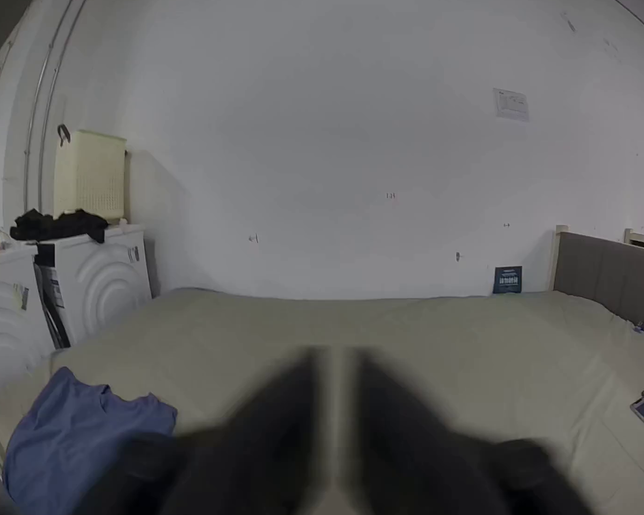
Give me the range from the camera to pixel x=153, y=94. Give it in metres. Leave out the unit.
1.132

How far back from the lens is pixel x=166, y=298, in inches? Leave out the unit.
42.5

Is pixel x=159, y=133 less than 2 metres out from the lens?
Yes

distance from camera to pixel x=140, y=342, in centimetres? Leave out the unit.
69.1

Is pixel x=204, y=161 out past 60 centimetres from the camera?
Yes

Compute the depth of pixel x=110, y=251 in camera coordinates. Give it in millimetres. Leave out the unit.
925

